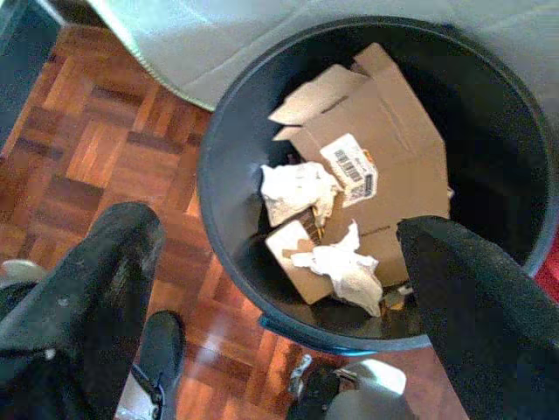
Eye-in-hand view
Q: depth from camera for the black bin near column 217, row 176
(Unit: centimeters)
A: 34.7 centimeters.
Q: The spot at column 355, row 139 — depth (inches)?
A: 16.3 inches.
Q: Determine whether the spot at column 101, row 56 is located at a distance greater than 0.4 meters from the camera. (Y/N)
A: Y.
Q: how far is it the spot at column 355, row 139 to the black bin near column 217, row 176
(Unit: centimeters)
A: 17.1 centimeters.
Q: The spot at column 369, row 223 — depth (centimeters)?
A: 40.0 centimeters.
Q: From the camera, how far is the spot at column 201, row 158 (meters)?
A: 0.321 meters.
